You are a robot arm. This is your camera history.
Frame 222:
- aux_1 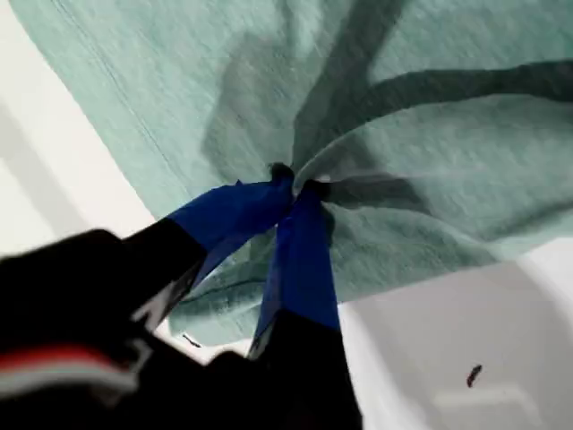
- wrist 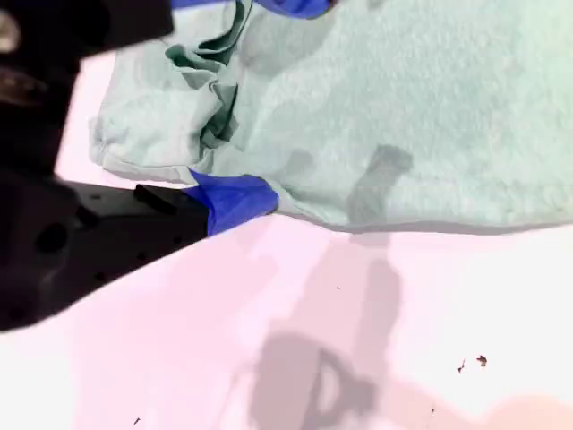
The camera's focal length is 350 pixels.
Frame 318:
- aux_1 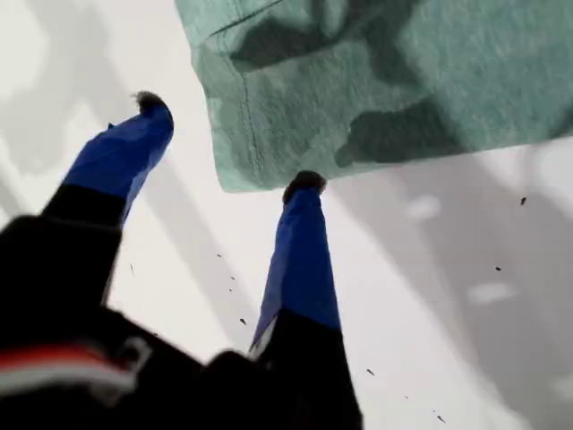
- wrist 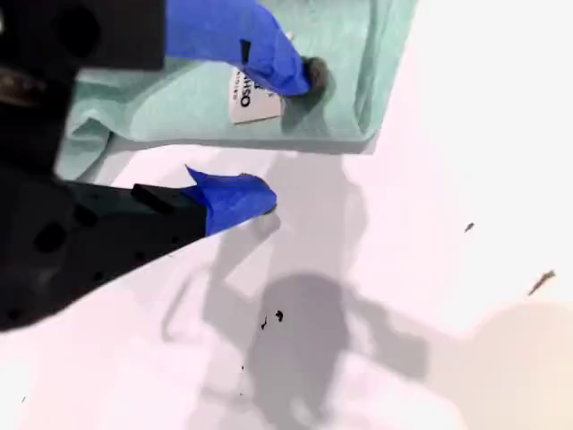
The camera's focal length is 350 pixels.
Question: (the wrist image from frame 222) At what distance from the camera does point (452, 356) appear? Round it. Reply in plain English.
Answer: From where the picture was taken, point (452, 356) is about 10 cm away.

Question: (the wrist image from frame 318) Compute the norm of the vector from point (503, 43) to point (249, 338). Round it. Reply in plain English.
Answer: The segment joining point (503, 43) and point (249, 338) has a length of 10 cm.

